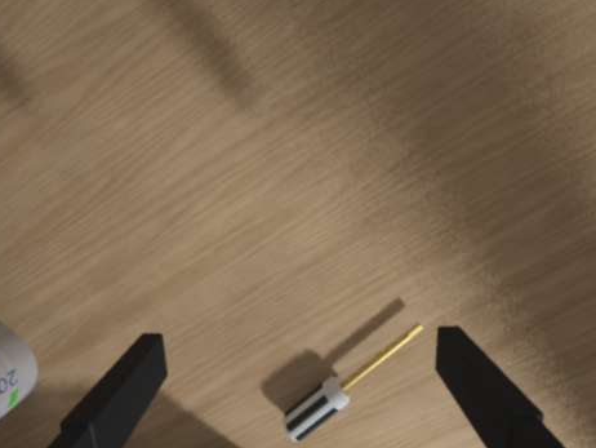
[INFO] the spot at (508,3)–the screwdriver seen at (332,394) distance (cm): 26.0
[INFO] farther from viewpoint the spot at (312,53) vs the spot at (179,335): spot at (179,335)
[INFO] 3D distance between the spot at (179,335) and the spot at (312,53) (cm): 20.7
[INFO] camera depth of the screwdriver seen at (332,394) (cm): 19.9
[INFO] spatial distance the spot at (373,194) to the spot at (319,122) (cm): 5.7
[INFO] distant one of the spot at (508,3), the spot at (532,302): spot at (532,302)
